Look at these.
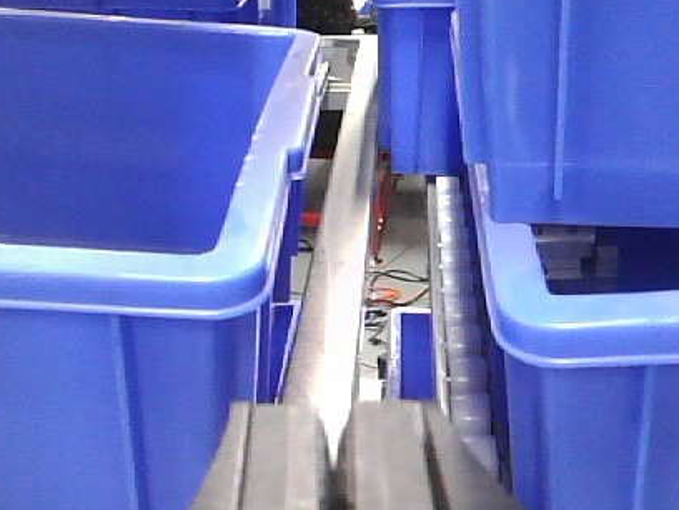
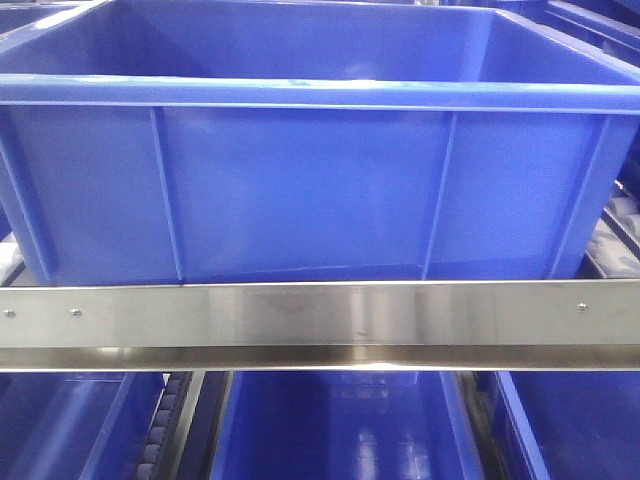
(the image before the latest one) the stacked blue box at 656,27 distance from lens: 0.293 m
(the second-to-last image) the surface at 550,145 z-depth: 0.311 m
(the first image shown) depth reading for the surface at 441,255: 0.767 m
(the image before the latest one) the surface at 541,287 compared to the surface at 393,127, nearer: the surface at 541,287
